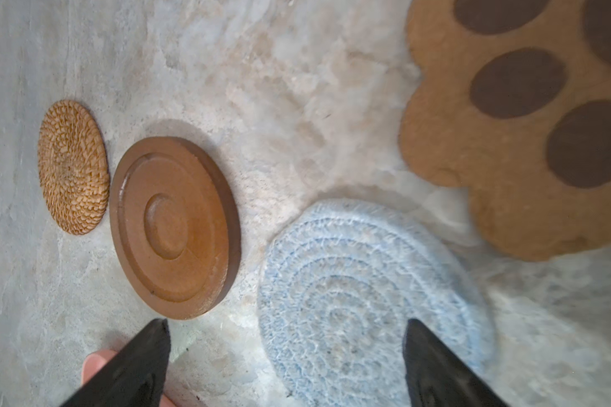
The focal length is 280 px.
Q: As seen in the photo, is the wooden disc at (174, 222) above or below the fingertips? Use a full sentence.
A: The wooden disc at (174, 222) appears above the fingertips in the photo.
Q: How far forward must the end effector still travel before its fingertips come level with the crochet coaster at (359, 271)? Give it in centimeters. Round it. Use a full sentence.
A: Along where the gripper points, the separation between its tips and the crochet coaster at (359, 271) is 3 centimeters.
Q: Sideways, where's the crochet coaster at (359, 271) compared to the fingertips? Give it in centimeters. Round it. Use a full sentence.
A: Relative to the jaws, the side-to-side position of the crochet coaster at (359, 271) is 4 centimeters to the right.
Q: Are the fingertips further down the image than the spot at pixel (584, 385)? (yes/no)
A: No.
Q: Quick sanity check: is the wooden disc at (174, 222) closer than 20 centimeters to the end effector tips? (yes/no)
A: Yes.
